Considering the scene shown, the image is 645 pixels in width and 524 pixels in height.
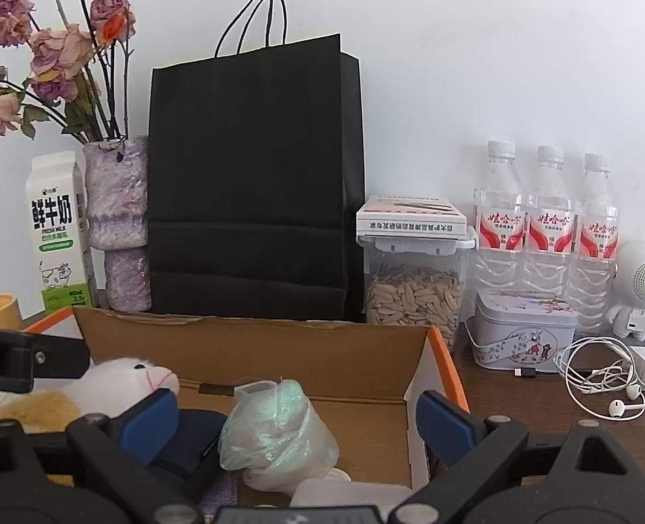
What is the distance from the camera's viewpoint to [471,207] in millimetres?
483

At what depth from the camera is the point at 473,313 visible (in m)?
0.423

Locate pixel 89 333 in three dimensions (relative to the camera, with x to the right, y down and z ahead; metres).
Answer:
(-0.223, 0.065, 0.345)

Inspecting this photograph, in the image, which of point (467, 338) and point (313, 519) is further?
point (467, 338)

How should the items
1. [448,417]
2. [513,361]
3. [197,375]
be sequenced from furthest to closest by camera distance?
[513,361]
[197,375]
[448,417]

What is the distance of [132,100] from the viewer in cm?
57.6

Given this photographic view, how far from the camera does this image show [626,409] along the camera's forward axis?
0.280m

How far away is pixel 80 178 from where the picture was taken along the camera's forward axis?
0.495m

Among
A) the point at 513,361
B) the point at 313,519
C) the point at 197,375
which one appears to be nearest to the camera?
the point at 313,519

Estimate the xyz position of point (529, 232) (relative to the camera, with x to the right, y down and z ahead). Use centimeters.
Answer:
(23.7, -3.7, 42.9)

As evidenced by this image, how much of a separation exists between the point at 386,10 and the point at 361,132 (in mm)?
182

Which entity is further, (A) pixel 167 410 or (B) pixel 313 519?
(A) pixel 167 410

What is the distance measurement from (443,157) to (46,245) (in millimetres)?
533

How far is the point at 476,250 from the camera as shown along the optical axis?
0.445 m

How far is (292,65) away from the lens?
0.399 m

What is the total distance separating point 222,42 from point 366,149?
261 mm

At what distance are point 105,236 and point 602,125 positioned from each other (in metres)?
0.662

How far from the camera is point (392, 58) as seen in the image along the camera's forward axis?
0.470 meters

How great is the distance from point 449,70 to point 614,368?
15.29 inches

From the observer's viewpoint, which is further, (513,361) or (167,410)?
(513,361)

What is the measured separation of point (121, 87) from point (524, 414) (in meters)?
0.679

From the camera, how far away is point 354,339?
0.312 meters

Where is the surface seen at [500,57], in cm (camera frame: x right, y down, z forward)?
(22.3, -25.8, 43.2)
